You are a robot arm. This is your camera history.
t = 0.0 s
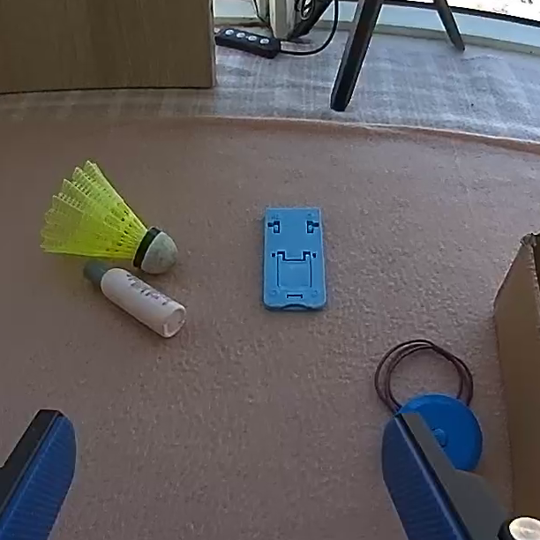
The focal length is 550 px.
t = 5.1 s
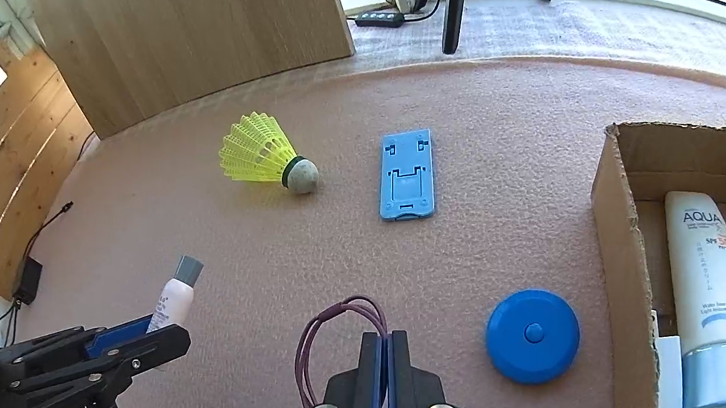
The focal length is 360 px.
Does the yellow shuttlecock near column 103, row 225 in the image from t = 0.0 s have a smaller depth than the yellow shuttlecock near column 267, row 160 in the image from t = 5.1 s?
no
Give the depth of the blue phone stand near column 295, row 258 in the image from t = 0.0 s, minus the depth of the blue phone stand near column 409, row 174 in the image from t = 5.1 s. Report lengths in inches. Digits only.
3.3
